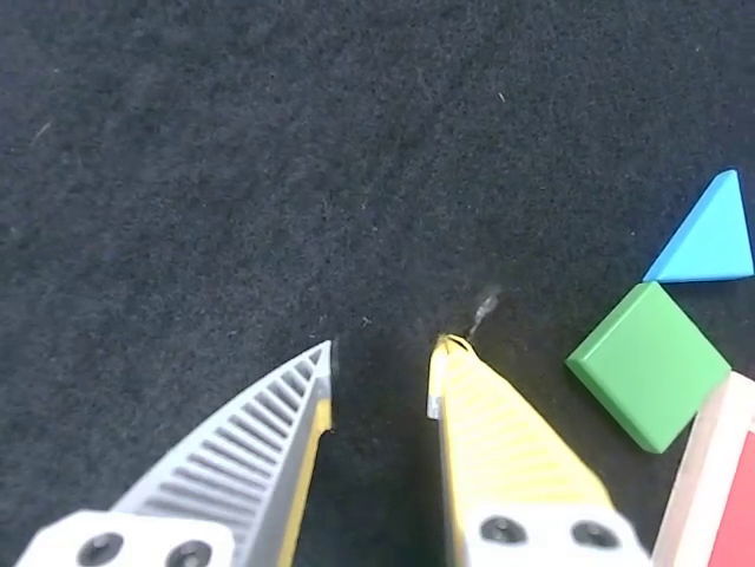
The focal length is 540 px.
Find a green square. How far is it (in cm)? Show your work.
Location: (649, 365)
Edge pixels: (604, 319), (696, 411)
Size in pixels = sqrt((696 - 604)^2 + (411 - 319)^2) = 130 px
True size ≈ 3.5 cm
Distance from the camera = focal length * true size / size in pixels = 540 * 3.5 / 130 = 14.5 cm
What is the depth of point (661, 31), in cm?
17.4
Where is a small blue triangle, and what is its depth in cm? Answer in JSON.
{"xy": [709, 248], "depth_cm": 15.8}
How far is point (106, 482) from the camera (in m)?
0.13
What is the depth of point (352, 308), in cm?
14.5
